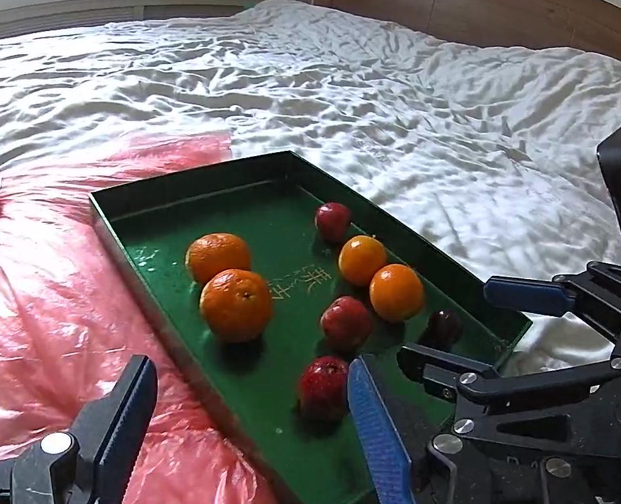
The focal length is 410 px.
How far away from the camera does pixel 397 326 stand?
288 mm

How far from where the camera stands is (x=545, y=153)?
689 mm

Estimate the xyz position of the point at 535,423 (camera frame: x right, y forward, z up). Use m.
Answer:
(0.075, 0.108, -0.053)

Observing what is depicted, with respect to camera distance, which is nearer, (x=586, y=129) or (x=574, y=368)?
(x=574, y=368)

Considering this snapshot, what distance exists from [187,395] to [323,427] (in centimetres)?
7.8

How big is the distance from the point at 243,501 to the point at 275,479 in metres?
0.018

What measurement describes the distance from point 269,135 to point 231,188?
12.7cm

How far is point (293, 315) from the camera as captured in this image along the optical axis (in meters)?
0.277

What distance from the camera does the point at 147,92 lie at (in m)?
0.552

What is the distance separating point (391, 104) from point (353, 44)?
51.5 cm

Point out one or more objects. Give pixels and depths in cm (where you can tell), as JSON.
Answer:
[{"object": "dark plum", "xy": [444, 327], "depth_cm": 27.4}, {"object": "wooden headboard", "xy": [512, 4], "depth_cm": 104.5}, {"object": "red apple", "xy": [347, 323], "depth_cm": 24.8}, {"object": "green tray", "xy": [142, 262]}]

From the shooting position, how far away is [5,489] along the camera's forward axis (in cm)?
5.3

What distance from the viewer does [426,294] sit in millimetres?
324

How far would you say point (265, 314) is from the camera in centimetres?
24.0

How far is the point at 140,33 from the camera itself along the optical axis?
3.312ft

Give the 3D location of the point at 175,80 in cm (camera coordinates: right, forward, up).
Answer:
(-21.9, 61.3, 29.2)

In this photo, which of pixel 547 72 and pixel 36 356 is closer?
pixel 36 356
